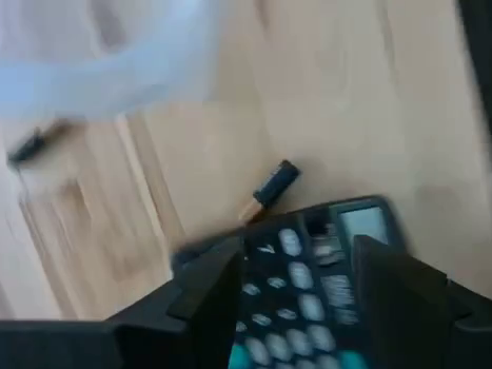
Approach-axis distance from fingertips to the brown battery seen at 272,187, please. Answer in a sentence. Counting only the direction the gripper points, the brown battery seen at 272,187 is ahead of the jaw tips by 120 mm.
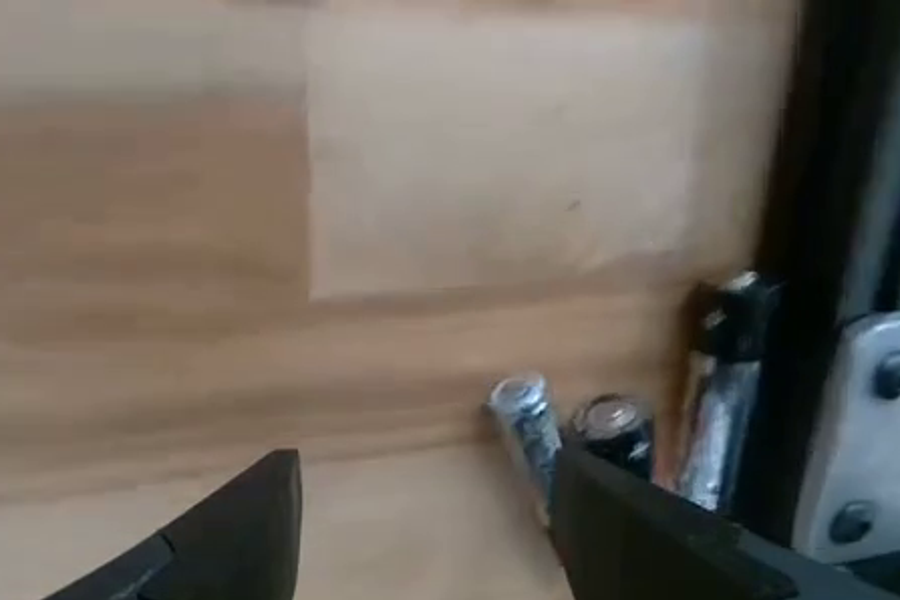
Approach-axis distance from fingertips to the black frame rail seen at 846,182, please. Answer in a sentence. Counting only the direction the gripper points, the black frame rail seen at 846,182 is ahead of the jaw tips by 24 mm.
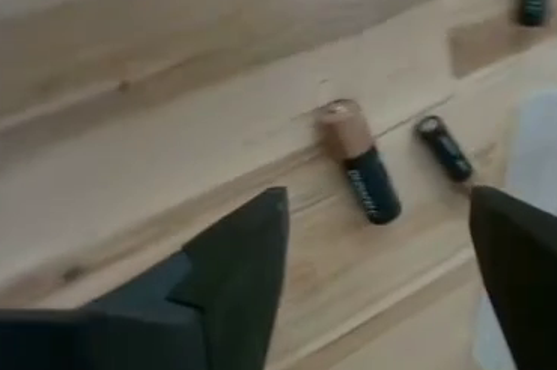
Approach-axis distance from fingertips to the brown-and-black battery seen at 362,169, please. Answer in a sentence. Counting only the direction the gripper points, the brown-and-black battery seen at 362,169 is ahead of the jaw tips by 69 mm.
